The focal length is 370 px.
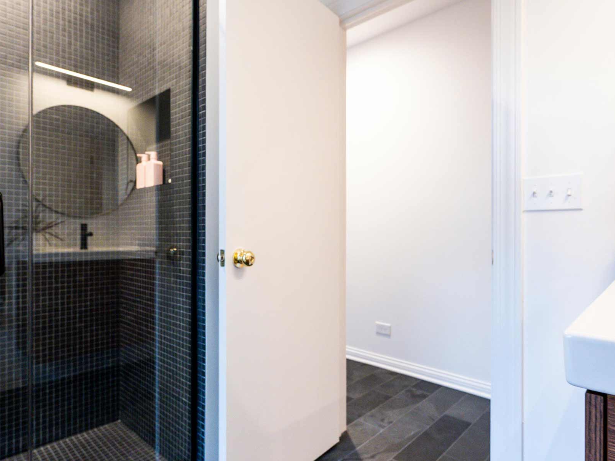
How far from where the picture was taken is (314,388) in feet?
5.23

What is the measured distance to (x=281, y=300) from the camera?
4.70 ft

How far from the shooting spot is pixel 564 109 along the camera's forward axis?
1.13 meters

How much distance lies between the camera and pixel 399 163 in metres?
2.63

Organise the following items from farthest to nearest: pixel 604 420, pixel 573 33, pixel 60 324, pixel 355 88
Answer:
pixel 355 88 > pixel 60 324 > pixel 573 33 > pixel 604 420

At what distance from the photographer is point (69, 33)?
4.29 feet

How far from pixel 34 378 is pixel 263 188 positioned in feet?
3.13

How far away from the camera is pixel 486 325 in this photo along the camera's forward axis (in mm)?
2169

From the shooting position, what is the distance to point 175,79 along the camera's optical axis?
1.51 m

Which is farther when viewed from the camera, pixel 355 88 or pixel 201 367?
pixel 355 88

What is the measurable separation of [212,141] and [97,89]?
0.41 meters

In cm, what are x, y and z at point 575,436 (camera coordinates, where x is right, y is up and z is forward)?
(83, -64, 110)

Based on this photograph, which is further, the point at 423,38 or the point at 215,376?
the point at 423,38

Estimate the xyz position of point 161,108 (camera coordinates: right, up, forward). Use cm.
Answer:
(-56, 47, 149)

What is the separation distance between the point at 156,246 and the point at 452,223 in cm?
173

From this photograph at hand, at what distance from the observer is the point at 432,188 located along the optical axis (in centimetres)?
244

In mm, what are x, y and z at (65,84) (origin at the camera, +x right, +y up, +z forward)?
(-797, 483, 1301)

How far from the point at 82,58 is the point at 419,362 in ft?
7.97

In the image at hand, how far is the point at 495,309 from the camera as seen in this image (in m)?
1.27

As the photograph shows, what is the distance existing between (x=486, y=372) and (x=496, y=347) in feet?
3.58

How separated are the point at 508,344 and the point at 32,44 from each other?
72.3 inches

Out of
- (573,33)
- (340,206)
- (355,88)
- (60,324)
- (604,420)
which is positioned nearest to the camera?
(604,420)

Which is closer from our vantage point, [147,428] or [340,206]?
[147,428]
